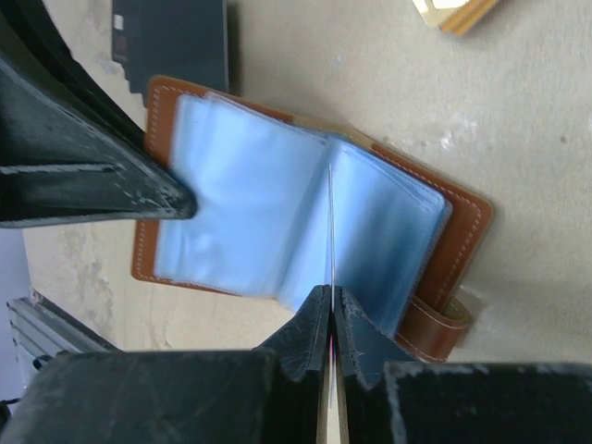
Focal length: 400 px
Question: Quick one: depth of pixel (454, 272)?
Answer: 15.0 cm

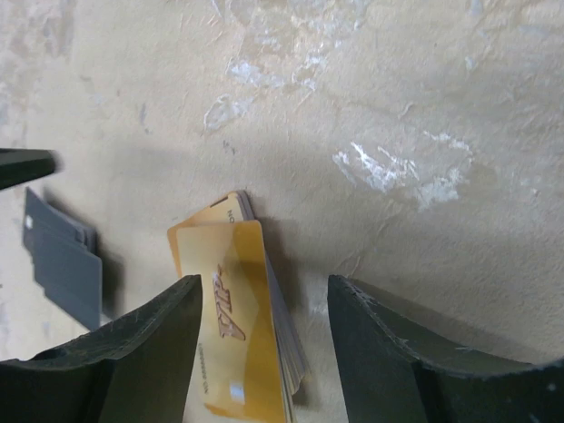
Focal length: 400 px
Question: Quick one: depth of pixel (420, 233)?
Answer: 13.2 cm

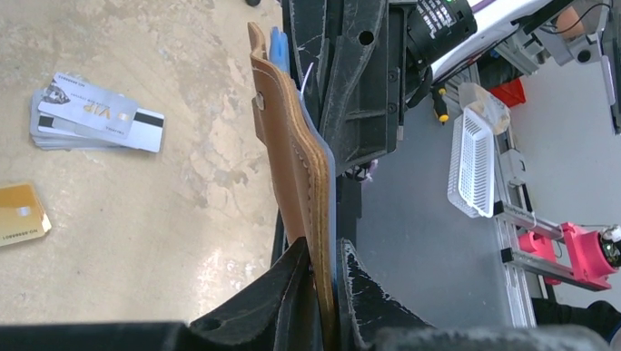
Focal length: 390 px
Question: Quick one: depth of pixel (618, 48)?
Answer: 55.7 cm

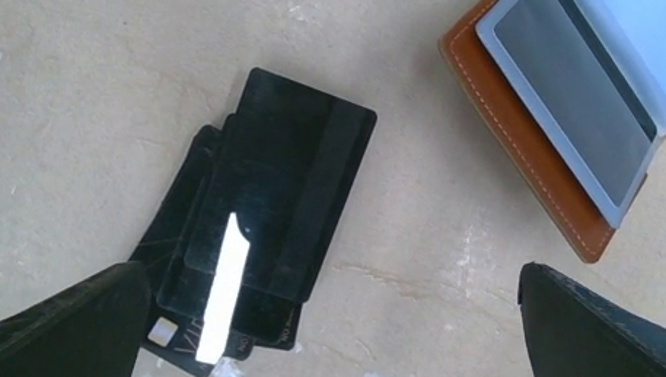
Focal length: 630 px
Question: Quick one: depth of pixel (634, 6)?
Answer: 24.8 cm

